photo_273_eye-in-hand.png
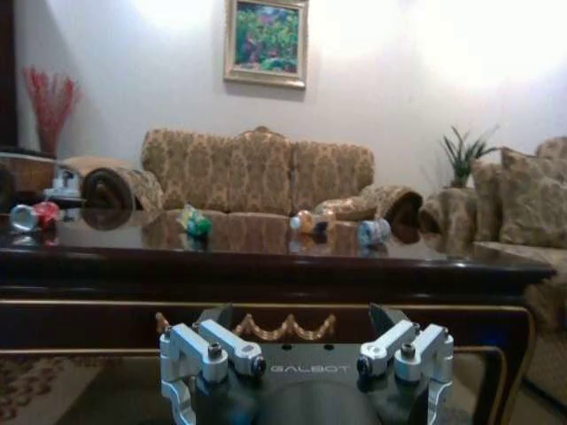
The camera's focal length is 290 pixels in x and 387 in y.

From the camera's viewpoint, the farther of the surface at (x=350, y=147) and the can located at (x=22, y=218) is the surface at (x=350, y=147).
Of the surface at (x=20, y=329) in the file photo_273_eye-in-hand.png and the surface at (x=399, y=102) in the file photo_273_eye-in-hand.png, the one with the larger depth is the surface at (x=399, y=102) in the file photo_273_eye-in-hand.png.
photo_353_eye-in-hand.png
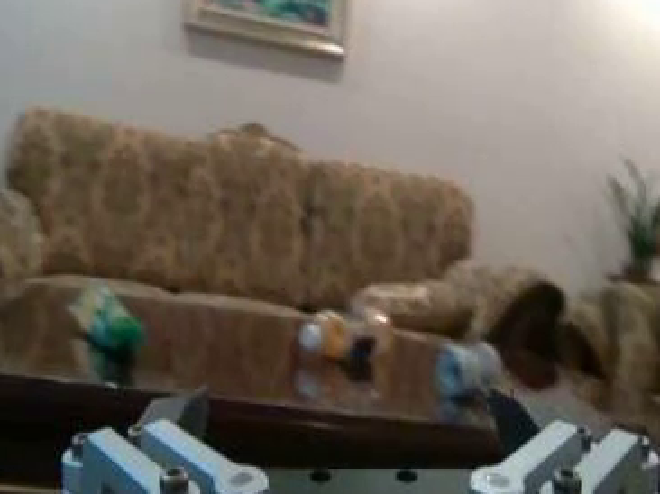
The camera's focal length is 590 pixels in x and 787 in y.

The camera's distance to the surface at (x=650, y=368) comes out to 176.6 cm.
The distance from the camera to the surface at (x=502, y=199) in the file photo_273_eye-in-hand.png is 161.9 cm.
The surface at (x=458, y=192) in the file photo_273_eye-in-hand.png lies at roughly 181.4 cm from the camera.
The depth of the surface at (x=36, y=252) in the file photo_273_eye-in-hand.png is 65.4 cm.
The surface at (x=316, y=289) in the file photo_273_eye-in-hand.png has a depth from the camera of 76.3 cm.
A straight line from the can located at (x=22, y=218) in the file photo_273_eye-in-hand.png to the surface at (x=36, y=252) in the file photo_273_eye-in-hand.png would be 15.1 cm long.
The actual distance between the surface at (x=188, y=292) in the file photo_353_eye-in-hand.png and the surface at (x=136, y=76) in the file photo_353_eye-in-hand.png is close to 90.0 cm.
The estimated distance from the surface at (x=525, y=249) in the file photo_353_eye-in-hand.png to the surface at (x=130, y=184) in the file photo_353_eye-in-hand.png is 198.9 cm.
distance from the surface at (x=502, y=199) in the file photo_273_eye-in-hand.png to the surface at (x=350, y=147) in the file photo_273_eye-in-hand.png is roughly 128.5 cm
